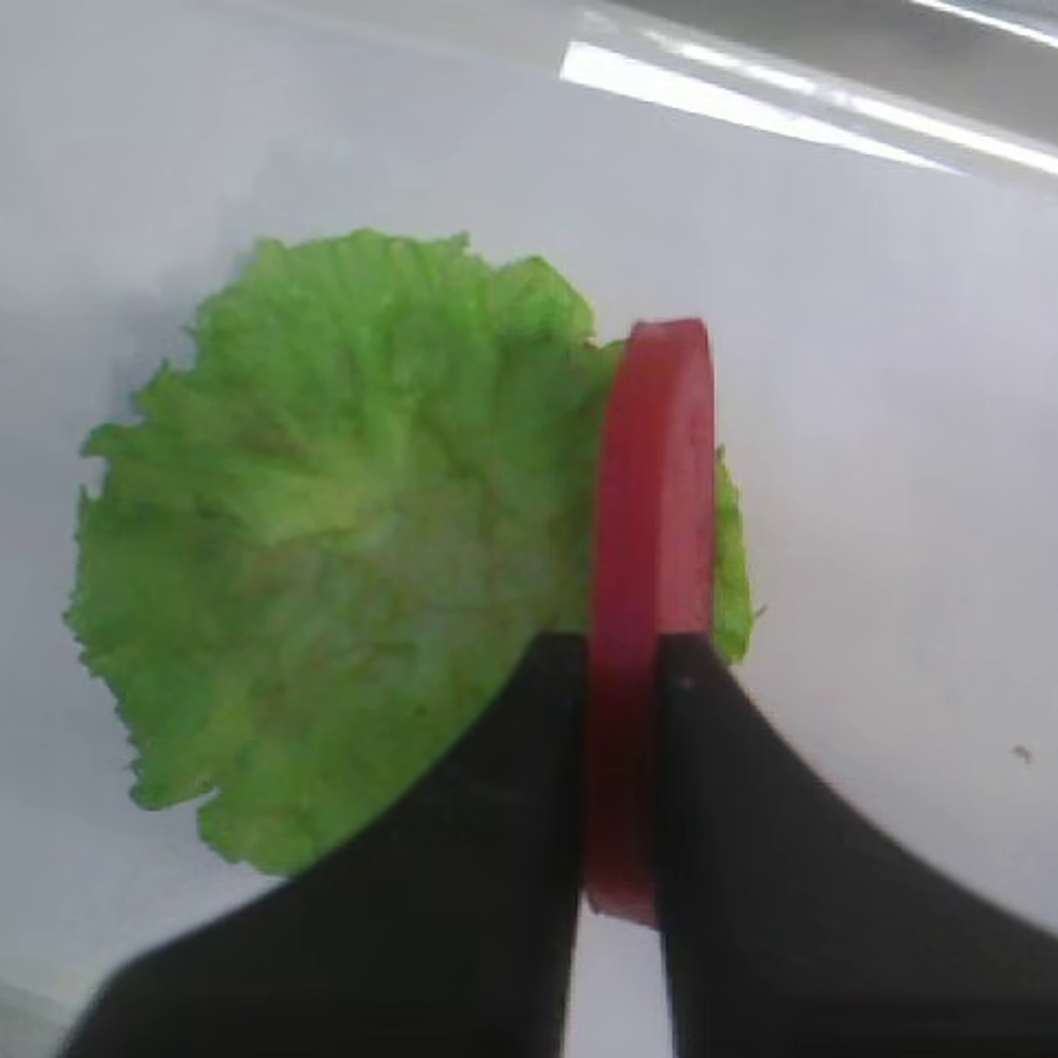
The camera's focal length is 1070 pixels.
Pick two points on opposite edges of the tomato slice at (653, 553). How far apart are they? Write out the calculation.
Actual size ≈ 7.0 cm
Edge pixels: (635, 921), (665, 322)
Size in pixels = √((665 − 635)² + (921 − 322)²) = 600 px
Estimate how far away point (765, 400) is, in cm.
20.2
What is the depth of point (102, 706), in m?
0.224
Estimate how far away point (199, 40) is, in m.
0.203
